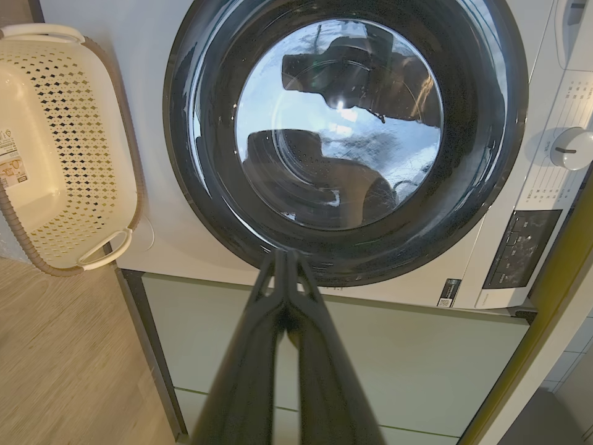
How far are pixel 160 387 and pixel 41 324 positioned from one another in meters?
0.522

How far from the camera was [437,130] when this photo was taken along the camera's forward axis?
1.374ft

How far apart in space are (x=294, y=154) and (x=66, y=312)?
51.6cm

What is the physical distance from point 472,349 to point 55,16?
2.935ft

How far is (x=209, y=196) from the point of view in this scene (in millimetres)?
473

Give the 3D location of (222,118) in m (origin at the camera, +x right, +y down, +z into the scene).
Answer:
(-0.109, -0.152, 0.436)

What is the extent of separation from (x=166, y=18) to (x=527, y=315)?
0.741 m

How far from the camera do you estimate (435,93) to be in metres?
0.399

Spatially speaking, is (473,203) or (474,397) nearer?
(473,203)

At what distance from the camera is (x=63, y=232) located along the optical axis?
0.454m

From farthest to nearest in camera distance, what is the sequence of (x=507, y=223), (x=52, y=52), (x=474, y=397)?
(x=474, y=397), (x=507, y=223), (x=52, y=52)

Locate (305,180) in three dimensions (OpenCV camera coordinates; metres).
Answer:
(0.014, -0.067, 0.484)

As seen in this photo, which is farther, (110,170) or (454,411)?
(454,411)

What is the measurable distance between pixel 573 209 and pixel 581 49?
0.744ft

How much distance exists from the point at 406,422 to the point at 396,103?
71.3 cm

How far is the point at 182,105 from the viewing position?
16.38 inches

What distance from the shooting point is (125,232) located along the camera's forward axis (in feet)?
1.592

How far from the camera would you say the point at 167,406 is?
94.3cm

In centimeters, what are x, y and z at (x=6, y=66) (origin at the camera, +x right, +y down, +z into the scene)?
(-40.2, -21.7, 37.9)

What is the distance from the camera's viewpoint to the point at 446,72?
1.242 feet

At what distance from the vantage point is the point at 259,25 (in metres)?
0.373

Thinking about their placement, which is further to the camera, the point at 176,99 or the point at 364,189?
the point at 364,189

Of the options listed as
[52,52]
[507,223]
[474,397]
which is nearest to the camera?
[52,52]
